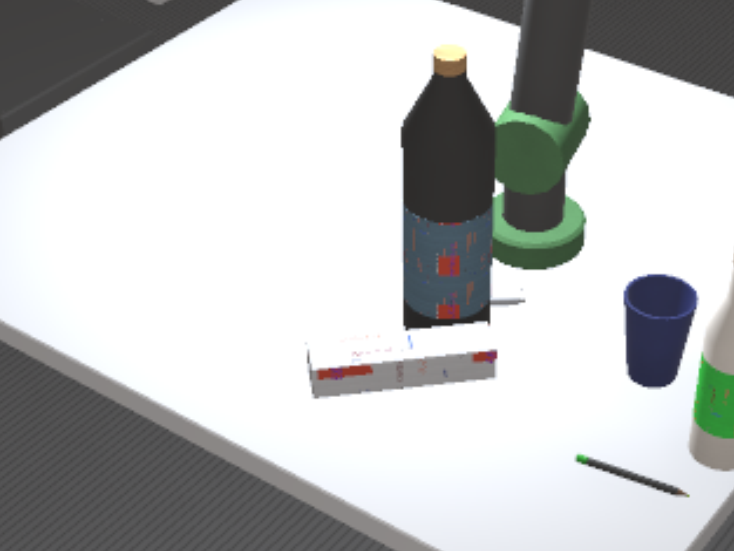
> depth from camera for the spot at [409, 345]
1.52 meters
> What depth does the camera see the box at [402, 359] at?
1.50 meters
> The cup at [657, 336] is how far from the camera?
1.46 meters
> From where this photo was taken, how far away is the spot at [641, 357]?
1.49 meters
